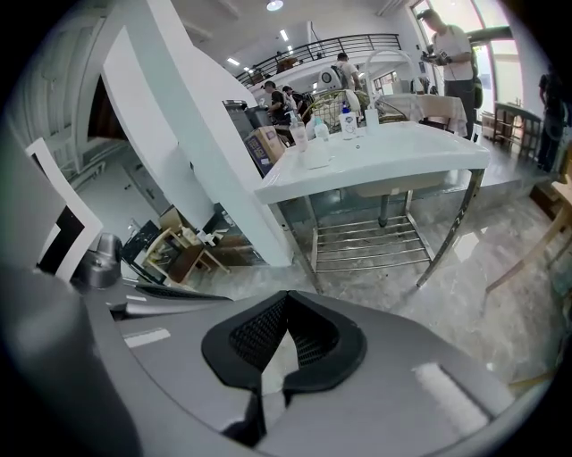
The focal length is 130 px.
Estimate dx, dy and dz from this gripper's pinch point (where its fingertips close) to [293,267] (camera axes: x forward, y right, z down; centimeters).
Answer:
(102.9, 6.8, 31.3)

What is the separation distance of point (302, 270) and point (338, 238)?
40.7 centimetres

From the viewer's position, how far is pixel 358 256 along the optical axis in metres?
0.959

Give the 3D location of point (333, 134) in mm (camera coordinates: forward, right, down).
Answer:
(600, 244, -469)

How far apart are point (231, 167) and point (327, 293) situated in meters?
0.985

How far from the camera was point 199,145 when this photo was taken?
0.556m

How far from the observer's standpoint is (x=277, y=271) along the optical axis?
1.161 m

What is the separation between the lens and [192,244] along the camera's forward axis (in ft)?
4.430

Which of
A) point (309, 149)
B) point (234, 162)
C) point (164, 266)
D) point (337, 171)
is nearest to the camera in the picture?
point (337, 171)

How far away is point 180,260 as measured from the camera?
121.1 centimetres

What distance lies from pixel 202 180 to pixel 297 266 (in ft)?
4.379

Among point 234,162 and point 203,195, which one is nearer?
point 234,162

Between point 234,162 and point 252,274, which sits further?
point 252,274

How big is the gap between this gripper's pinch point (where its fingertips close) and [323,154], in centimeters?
49.2

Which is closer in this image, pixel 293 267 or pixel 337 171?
pixel 337 171

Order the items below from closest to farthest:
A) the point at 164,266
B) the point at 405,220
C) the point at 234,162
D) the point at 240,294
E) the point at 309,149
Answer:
the point at 309,149 < the point at 234,162 < the point at 405,220 < the point at 240,294 < the point at 164,266

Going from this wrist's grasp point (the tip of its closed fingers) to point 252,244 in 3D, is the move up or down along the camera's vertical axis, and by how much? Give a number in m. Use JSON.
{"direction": "down", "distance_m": 0.098}

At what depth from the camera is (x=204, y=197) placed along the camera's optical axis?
1.452 metres

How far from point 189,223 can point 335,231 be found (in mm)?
1561

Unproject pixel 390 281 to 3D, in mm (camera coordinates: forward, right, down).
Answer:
(737, 694, 381)

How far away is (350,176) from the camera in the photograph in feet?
0.949

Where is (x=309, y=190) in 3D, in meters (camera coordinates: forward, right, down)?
(0.337, 0.059, -0.088)

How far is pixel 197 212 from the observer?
140.3 centimetres

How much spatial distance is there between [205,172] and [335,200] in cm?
94.6

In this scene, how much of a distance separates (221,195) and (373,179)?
2.502 ft

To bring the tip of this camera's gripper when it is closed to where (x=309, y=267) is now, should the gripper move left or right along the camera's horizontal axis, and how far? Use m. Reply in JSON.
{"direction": "right", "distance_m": 0.120}

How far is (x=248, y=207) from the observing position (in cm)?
78.6
